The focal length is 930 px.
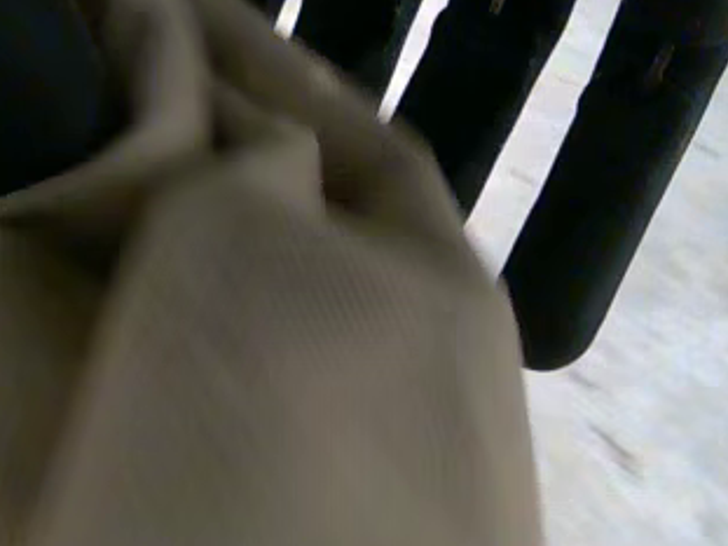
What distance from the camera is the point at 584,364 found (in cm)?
65.8

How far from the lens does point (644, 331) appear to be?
0.687m

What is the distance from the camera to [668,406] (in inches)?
25.98

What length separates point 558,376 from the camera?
0.648 metres

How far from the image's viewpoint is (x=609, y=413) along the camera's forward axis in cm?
64.2

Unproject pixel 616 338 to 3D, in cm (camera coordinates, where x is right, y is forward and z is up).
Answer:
(17.8, 67.7, -4.8)

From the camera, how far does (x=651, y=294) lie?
0.707 metres

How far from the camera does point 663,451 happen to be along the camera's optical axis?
0.639 meters

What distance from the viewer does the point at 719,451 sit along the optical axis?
2.141 feet

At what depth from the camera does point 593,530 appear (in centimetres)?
59.3
